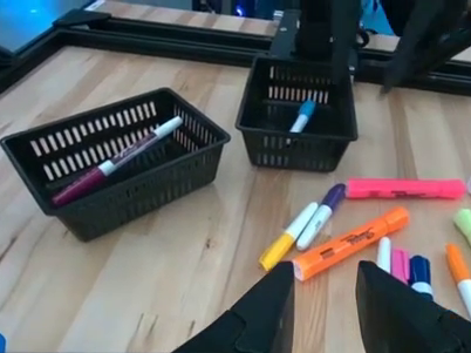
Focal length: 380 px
In this photo, the way the blue-capped marker at pixel (x=420, y=262) must go, left or right, to reach the orange marker at pixel (x=330, y=252) is left.
Going from the orange marker at pixel (x=330, y=252) to the red marker at pixel (x=364, y=188) in camera left/right, up/down and forward/back terms: 4 cm right, 5 cm up and 6 cm forward.
For the blue-capped marker at pixel (x=420, y=262) versus the red marker at pixel (x=364, y=188) in the camera frame, the vertical direction is down.
